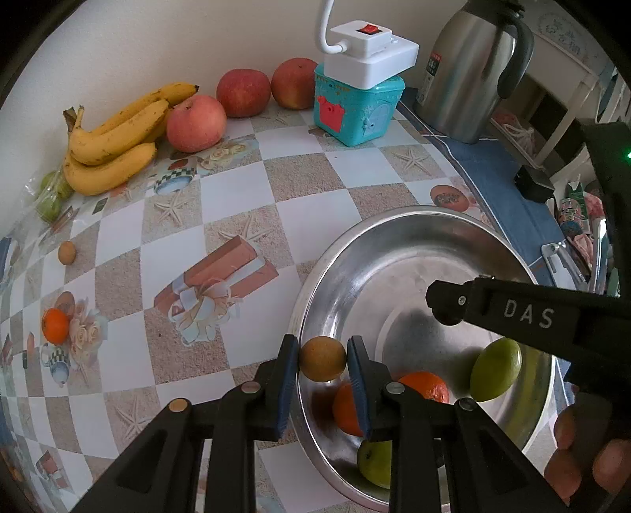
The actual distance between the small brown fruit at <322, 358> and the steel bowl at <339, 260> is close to 2.6 inches.
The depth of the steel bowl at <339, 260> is 6.2 inches.
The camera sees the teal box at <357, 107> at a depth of 7.6 inches.
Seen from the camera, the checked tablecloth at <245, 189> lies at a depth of 8.2 inches.
